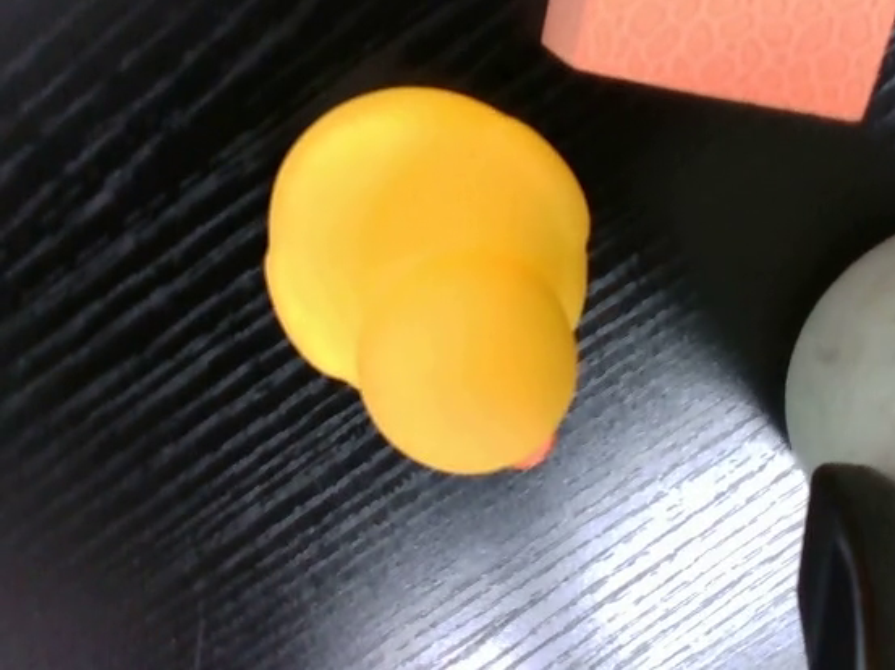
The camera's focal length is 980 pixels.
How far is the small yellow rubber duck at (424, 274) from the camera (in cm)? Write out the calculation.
Physical span ≈ 4.6 cm
Opposite edges: (405, 453), (445, 91)
Apparent span = sqrt((445 - 405)^2 + (453 - 91)^2) = 364 px
Distance = focal length * physical span / apparent span = 980 * 4.6 / 364 = 12.4 cm
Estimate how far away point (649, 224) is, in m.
0.150
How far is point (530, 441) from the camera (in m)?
0.117
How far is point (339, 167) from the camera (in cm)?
12.2
